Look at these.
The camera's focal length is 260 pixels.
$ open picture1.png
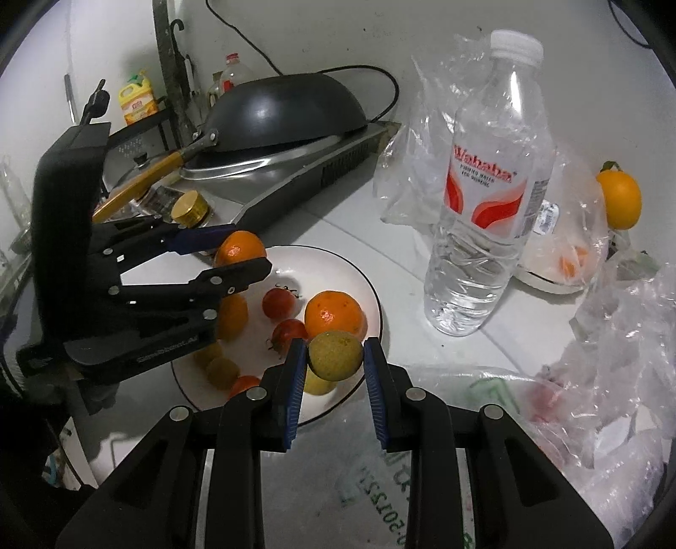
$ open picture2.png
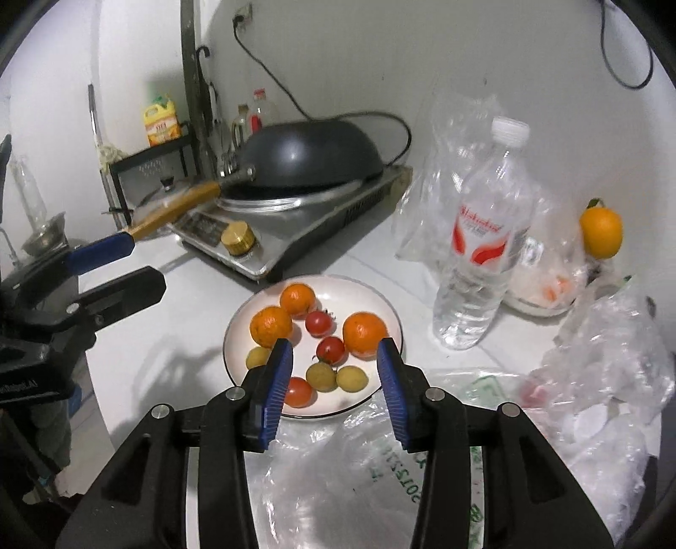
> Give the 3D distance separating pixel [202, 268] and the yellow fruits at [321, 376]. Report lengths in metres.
0.300 m
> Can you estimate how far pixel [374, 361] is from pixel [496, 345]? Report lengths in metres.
0.149 m
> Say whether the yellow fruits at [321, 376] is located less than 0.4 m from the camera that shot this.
yes
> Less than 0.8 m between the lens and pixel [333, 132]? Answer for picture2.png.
yes
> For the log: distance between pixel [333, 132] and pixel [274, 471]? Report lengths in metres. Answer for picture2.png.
0.478 m
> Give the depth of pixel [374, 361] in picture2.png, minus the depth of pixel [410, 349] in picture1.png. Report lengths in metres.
0.037 m
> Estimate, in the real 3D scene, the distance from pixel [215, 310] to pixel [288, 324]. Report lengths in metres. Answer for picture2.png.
0.136 m
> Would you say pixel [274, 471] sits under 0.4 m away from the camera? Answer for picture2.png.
yes
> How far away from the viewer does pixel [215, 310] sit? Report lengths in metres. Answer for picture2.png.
0.322 m
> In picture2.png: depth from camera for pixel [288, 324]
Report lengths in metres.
0.249 m
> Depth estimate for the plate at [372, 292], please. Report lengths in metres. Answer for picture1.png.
0.206 m
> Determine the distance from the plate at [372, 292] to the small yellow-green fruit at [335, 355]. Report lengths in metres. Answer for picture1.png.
0.103 m
